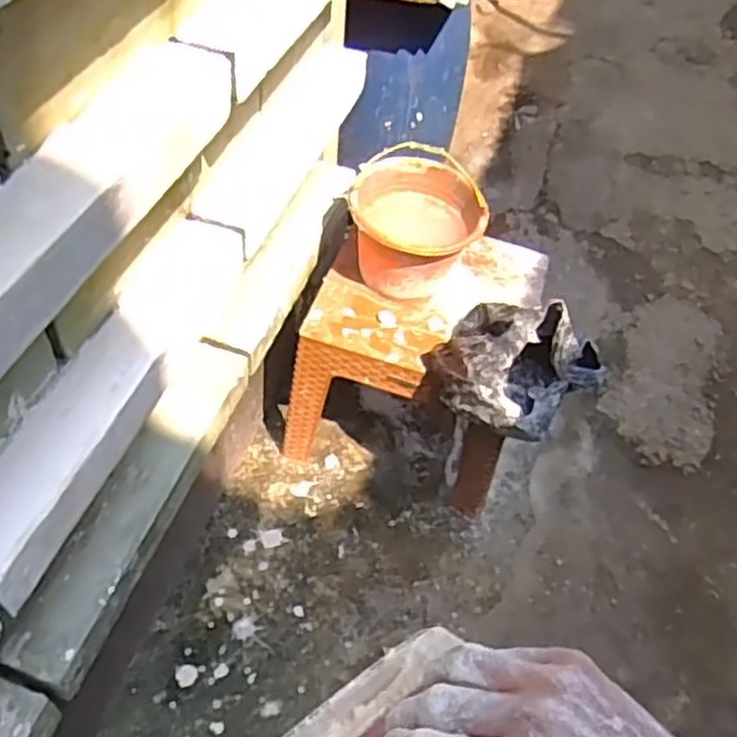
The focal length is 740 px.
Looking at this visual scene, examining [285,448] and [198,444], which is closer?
[198,444]

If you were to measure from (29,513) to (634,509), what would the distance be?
4.875ft

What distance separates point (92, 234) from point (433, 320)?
2.899ft

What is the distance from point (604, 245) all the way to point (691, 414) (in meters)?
0.652

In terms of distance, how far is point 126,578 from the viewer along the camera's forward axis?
3.559 feet

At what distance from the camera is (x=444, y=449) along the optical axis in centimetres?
187.6

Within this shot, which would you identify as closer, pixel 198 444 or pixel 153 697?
pixel 198 444

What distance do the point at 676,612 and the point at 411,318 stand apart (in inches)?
36.54

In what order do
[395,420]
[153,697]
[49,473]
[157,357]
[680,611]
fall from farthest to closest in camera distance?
[395,420], [680,611], [153,697], [157,357], [49,473]

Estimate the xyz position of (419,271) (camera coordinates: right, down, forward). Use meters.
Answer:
(0.099, -0.189, 1.445)

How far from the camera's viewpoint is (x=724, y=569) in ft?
5.709

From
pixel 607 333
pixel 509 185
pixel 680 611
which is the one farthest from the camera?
pixel 509 185

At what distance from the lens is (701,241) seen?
96.75 inches

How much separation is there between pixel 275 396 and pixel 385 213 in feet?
1.849

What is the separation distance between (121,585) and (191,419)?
0.291m

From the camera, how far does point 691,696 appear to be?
1.573 metres

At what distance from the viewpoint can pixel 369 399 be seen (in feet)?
6.393

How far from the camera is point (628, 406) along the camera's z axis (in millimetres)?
2055

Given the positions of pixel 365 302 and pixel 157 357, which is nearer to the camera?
pixel 157 357

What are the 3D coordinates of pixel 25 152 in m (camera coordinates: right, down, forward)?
(-0.337, -0.212, 0.725)

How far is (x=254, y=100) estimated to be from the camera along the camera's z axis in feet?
4.062

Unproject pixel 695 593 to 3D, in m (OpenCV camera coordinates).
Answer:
(0.762, 0.524, 1.723)

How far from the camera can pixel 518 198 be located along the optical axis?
255.5 centimetres
